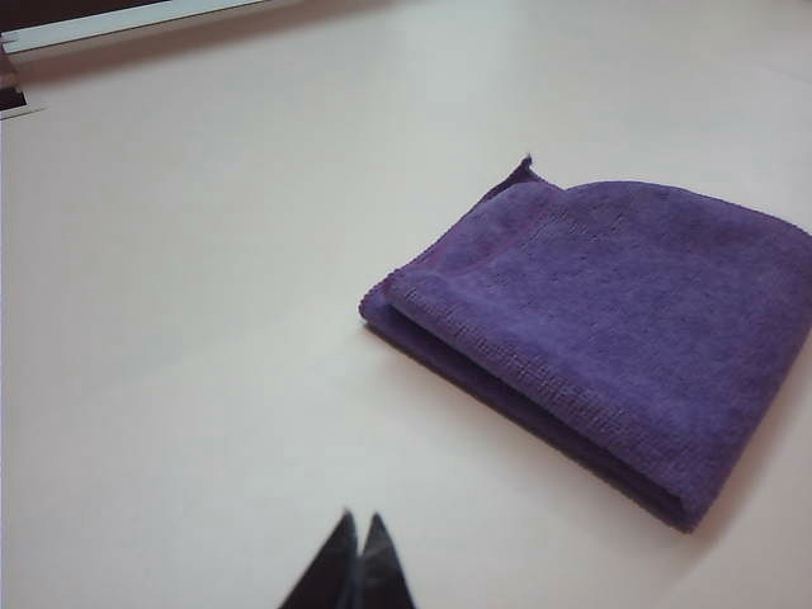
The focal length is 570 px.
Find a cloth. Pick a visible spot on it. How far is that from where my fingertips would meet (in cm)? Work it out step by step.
Where the fingertips would meet: at (360, 537), depth ≈ 9.5 cm
Cloth: at (609, 319), depth ≈ 24.0 cm
Forward = object depth - fingertip depth = 24.0 - 9.5 = 14.5 cm
Right of the fingertips ≈ 8.9 cm
Down from the fingertips ≈ -3.3 cm
Total distance = √(forward² + right² + down²) = √(14.5² + 8.9² + (-3.3)²) = 17.3 cm
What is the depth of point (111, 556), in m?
0.191
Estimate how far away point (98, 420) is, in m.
0.232
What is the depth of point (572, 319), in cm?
24.4
